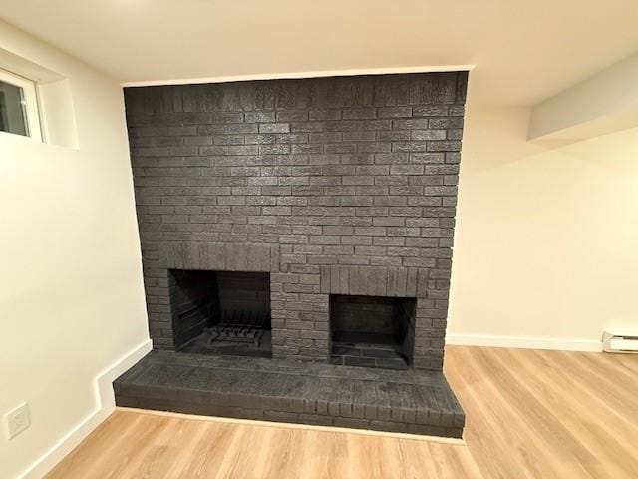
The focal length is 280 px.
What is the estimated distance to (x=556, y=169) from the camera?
2377mm

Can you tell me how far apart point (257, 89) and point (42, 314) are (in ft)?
5.65

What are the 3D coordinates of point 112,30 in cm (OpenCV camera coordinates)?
(-95, -96, 130)

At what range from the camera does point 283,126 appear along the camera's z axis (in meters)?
1.86

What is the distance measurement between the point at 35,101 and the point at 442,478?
2.91m

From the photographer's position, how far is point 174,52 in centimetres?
151

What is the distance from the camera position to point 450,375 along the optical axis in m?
2.22

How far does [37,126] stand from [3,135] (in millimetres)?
398

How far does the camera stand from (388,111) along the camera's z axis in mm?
1763

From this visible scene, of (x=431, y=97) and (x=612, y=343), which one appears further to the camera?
(x=612, y=343)

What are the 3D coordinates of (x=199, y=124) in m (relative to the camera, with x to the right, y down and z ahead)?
(-0.81, -0.78, 1.92)

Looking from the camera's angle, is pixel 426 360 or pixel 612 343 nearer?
pixel 426 360

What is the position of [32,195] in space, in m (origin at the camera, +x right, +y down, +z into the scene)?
(-1.38, -0.21, 1.37)

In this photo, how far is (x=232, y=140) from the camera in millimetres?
1912

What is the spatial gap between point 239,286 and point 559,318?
9.55ft

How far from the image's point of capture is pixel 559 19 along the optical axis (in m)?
1.19

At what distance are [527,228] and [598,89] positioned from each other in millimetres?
1128

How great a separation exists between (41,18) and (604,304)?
4.23m

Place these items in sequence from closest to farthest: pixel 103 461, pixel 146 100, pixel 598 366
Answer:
1. pixel 103 461
2. pixel 146 100
3. pixel 598 366

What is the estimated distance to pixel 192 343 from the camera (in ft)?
7.66

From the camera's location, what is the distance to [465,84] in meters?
1.69

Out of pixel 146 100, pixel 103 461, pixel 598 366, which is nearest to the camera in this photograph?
pixel 103 461

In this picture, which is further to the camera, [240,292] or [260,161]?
[240,292]
